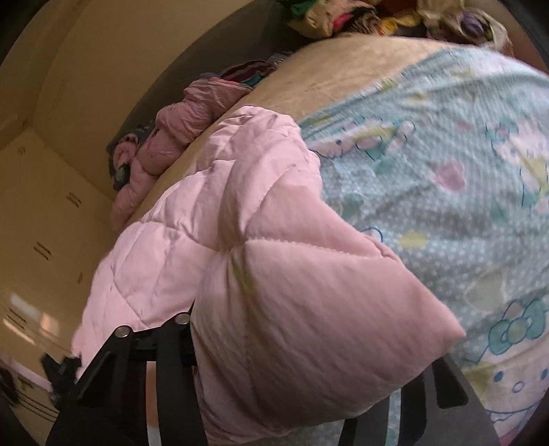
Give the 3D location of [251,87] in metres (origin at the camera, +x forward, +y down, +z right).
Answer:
(0.940, -0.706, -0.121)

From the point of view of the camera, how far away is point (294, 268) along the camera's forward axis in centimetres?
6.6

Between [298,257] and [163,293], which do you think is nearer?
[298,257]

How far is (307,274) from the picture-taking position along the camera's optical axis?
0.206 ft

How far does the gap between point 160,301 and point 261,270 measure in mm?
107

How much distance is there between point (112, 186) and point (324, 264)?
2903 millimetres

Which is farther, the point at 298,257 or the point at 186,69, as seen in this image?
the point at 186,69

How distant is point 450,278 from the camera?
0.088m

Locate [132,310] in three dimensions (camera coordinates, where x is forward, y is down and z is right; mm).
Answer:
(131, 69, -112)

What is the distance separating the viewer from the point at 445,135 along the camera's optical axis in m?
0.136

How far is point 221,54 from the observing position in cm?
120.9

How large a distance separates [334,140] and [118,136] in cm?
230.2

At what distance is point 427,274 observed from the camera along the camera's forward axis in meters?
0.099

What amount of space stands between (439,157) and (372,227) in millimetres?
90

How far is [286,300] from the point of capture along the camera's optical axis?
0.198ft

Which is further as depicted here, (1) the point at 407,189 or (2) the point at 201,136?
(2) the point at 201,136

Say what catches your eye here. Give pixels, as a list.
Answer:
- sheet (465, 172)
- cream wardrobe (39, 220)

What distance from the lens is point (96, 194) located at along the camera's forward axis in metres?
2.010
